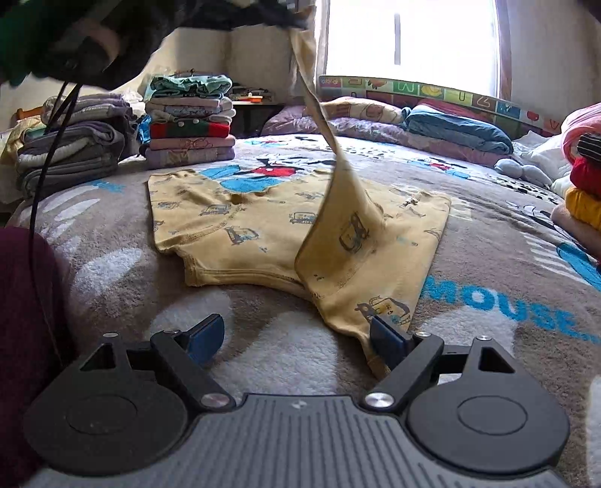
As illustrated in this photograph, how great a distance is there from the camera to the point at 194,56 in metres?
1.770

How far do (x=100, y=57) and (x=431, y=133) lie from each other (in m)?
1.401

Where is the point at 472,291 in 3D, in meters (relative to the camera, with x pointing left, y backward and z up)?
(-0.137, -0.186, -0.030)

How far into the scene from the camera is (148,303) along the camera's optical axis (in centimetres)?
17.3

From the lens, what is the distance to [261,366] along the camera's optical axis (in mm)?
135

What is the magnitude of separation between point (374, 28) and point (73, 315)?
2.242 metres

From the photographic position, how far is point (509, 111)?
1.205 m

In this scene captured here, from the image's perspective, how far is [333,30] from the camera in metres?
1.586

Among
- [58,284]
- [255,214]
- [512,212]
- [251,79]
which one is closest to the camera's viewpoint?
[58,284]

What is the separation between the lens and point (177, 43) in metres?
1.590

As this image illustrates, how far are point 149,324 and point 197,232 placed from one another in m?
0.109

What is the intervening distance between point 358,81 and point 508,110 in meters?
1.034

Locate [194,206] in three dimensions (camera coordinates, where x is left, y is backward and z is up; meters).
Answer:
(0.123, -0.314, 0.055)

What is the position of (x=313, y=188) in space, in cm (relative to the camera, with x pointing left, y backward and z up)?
(-2.2, -38.2, 9.0)

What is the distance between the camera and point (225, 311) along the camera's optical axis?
170 mm

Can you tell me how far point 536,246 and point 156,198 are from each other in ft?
1.693

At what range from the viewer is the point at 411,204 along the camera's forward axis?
0.352 metres

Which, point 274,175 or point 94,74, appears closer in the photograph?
point 94,74

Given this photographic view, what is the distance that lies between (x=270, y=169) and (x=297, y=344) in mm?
416

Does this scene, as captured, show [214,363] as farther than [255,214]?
No

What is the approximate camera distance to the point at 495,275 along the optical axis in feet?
0.676

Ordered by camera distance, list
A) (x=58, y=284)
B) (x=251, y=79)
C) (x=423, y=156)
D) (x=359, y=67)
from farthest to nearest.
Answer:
(x=251, y=79), (x=359, y=67), (x=423, y=156), (x=58, y=284)

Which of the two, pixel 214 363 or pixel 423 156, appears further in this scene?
pixel 423 156
